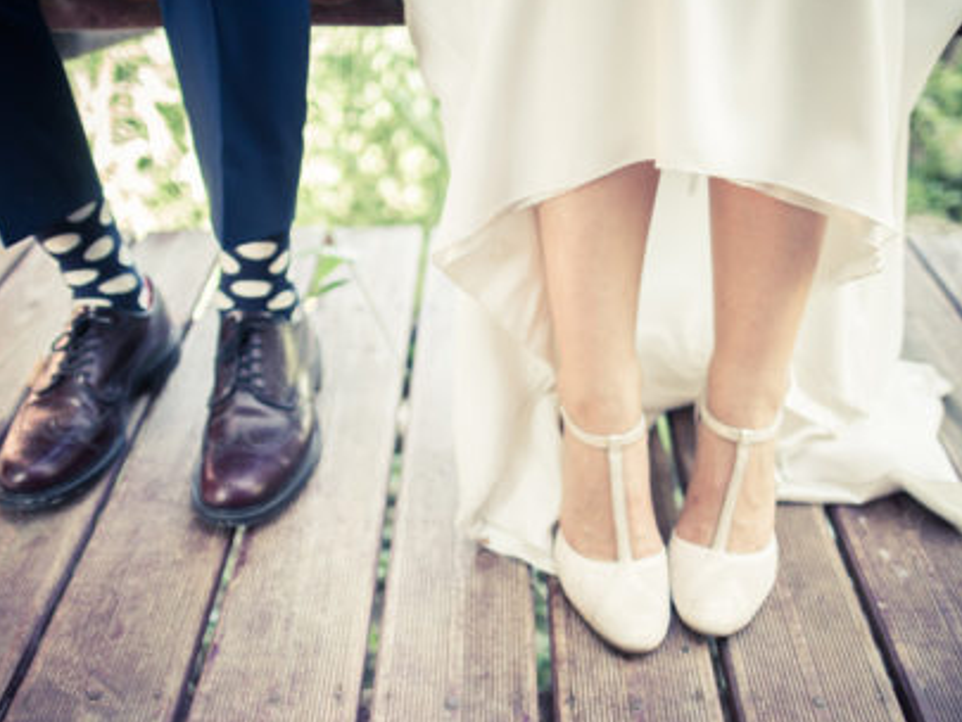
Would you say the white high heel shoe near column 625, row 578 lies more than 120 centimeters from where the camera is?
a. Yes
b. No
b

whats closer to the camera the shoe toe cap near column 720, row 587 or the polka dot sock near column 93, row 257
a. the shoe toe cap
b. the polka dot sock
a

Ranking point column 127, row 656 and the brown brogue shoe near column 84, row 402 by distance from the camera, which comes out farther?
a. the brown brogue shoe near column 84, row 402
b. point column 127, row 656
a

Which one is closer to the lens, point column 27, row 338 or the brown leather dress shoe near column 260, row 419, in this image?
a. the brown leather dress shoe near column 260, row 419
b. point column 27, row 338
a

distance from camera to point column 8, row 193?
a. 35.8 centimeters
b. 19.6 centimeters
c. 65.7 centimeters
d. 10.7 centimeters
c

How far away does point column 229, row 561 sit from the point where this was shot?
a. 99.0 centimeters
b. 29.4 centimeters
c. 66.0 centimeters
d. 44.0 centimeters
c

